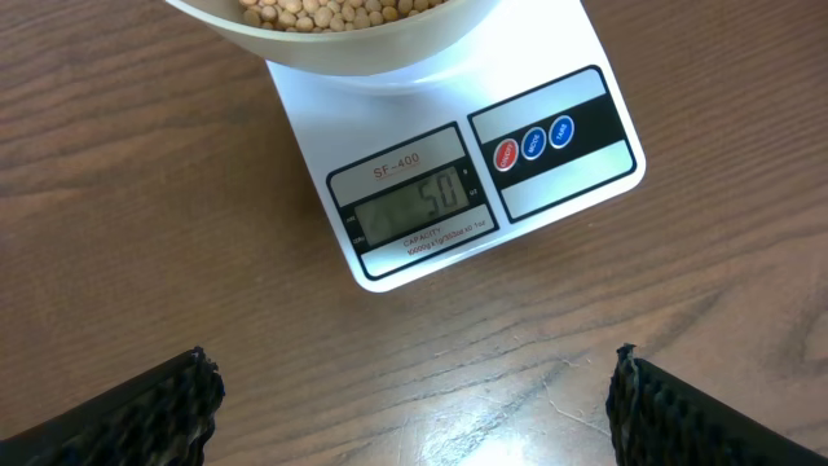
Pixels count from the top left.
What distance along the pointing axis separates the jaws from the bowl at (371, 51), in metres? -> 0.073
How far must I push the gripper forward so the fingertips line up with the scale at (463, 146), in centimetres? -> 12.5
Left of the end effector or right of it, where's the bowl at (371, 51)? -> left
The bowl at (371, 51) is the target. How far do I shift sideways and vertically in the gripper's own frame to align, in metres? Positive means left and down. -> [0.014, -0.066]
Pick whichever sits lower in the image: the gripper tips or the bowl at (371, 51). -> the gripper tips
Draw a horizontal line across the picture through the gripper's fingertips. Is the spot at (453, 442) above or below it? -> below
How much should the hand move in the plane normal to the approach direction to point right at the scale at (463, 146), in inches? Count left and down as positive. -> [-0.9, -0.8]
